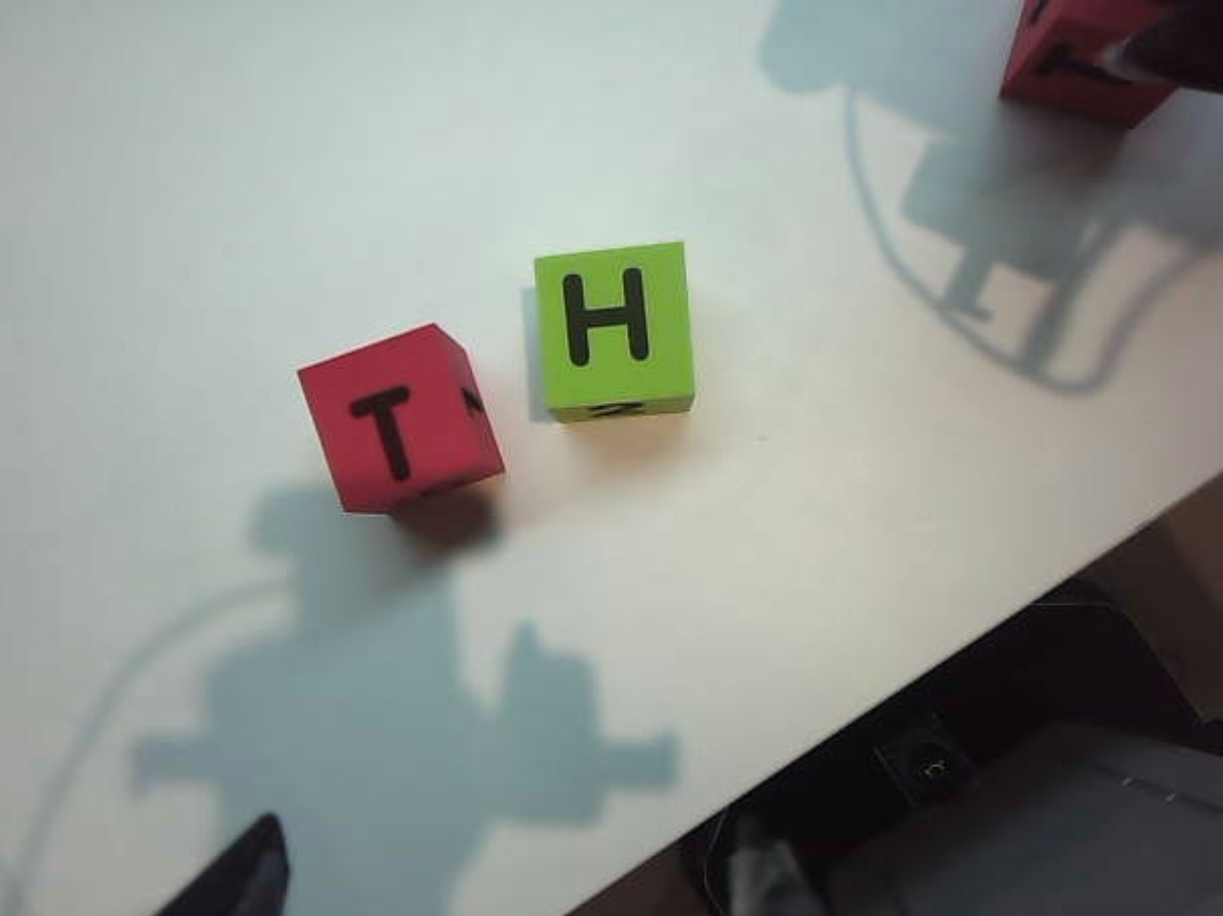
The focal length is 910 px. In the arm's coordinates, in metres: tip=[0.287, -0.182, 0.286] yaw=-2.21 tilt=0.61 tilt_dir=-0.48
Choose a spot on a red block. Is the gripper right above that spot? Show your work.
Red block: at (396, 404)
Going straight down, the gripper lands at: (640, 652)
Offset right in the image ≈ -0.081 m
Offset up in the image ≈ 0.084 m
Image right, in the arm's axes = (cos(yaw), sin(yaw)) = (cos(-2.21), sin(-2.21)) = (-0.597, -0.803)
Image up, in the arm's axes = (-sin(yaw), cos(yaw)) = (0.803, -0.597)
Move = offset right · image right + offset up · image up = -0.081 · (-0.597, -0.803) + 0.084 · (0.803, -0.597) = (0.116, 0.015) m
New position = tip + move = (0.287, -0.182) + (0.116, 0.015) = (0.403, -0.167) m
Distance to move = √(0.116² + 0.015²) = 0.117 m
Lined up (within 0.02 m)? 0.117 ≥ 0.02, so no
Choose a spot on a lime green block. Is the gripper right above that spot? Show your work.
Lime green block: at (610, 303)
Going straight down, the gripper lands at: (640, 652)
Offset right in the image ≈ -0.010 m
Offset up in the image ≈ 0.119 m
Image right, in the arm's axes = (cos(yaw), sin(yaw)) = (cos(-2.21), sin(-2.21)) = (-0.597, -0.803)
Image up, in the arm's axes = (-sin(yaw), cos(yaw)) = (0.803, -0.597)
Move = offset right · image right + offset up · image up = -0.010 · (-0.597, -0.803) + 0.119 · (0.803, -0.597) = (0.102, -0.063) m
New position = tip + move = (0.287, -0.182) + (0.102, -0.063) = (0.389, -0.245) m
Distance to move = √(0.102² + (-0.063)²) = 0.120 m
Lined up (within 0.02 m)? 0.120 ≥ 0.02, so no
